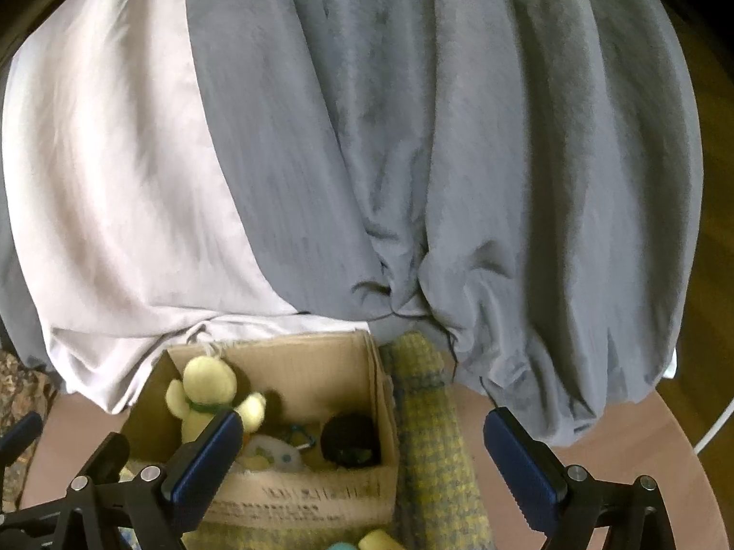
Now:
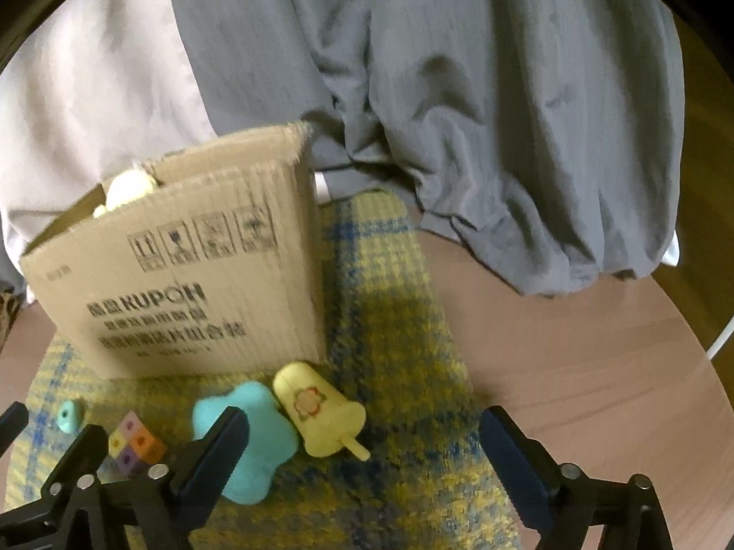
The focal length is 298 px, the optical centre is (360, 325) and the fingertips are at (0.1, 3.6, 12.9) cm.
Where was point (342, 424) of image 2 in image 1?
out of view
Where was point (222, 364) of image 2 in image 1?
[314, 527]
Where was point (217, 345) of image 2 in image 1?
[315, 522]
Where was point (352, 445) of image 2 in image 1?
out of view
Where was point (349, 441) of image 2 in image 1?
out of view
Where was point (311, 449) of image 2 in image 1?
out of view
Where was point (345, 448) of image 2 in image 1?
out of view
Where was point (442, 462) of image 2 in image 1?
out of view
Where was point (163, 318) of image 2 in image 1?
[278, 513]
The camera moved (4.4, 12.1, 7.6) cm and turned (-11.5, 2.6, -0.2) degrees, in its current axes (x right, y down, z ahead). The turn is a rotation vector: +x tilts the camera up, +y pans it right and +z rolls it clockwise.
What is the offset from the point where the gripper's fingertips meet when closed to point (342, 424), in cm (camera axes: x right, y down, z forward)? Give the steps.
Match in image 1: out of view, so can't triangulate
Depth ≈ 16.2 cm
Right of the camera ≈ -1.0 cm
Down from the camera ≈ 5.6 cm
Offset = (right, down, depth) − fingertips = (-1.0, 5.6, 16.2) − (0.1, 3.6, 12.9) = (-1.1, 2.0, 3.3) cm
If I closed now, would that point be between the fingertips? no
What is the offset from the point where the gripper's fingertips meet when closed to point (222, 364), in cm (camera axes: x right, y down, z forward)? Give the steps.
Match in image 1: (314, 527)
Lens distortion: too large to triangulate
Depth ≈ 20.5 cm
Right of the camera ≈ -10.3 cm
Down from the camera ≈ 2.9 cm
Offset = (right, down, depth) − fingertips = (-10.3, 2.9, 20.5) − (0.1, 3.6, 12.9) = (-10.4, -0.7, 7.6) cm
If I closed now, would that point be between the fingertips? no
